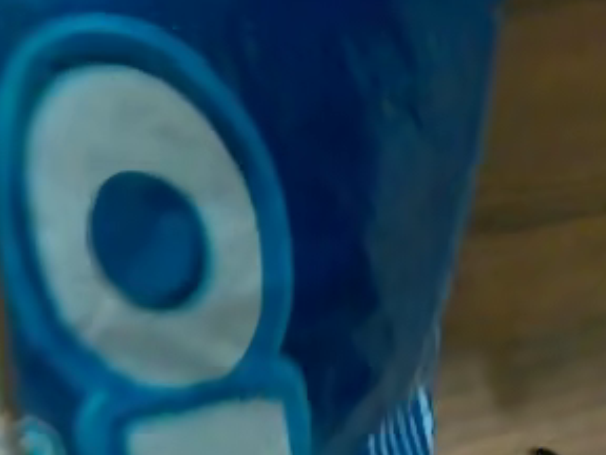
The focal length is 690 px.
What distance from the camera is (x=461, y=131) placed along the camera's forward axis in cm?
9.4

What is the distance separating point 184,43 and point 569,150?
0.06 meters

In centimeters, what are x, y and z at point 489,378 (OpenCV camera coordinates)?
(2.9, 2.4, 10.7)

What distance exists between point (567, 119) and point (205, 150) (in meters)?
0.06

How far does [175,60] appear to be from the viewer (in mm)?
63

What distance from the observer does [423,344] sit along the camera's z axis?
0.10 metres

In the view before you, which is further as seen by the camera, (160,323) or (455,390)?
(455,390)

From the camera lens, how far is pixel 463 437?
0.11 m

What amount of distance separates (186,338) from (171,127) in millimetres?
20

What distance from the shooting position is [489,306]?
0.10m

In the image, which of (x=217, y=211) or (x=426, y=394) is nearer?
(x=217, y=211)

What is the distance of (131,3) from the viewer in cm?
6.3

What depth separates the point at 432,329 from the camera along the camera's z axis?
10.1 centimetres

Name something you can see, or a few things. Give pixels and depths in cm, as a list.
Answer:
- blue cookie pack [234,171]: 6.6 cm

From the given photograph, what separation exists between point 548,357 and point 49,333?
0.08m

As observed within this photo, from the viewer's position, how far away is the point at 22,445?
9.5 cm

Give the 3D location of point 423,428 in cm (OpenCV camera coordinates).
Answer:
(1.9, 3.1, 10.3)
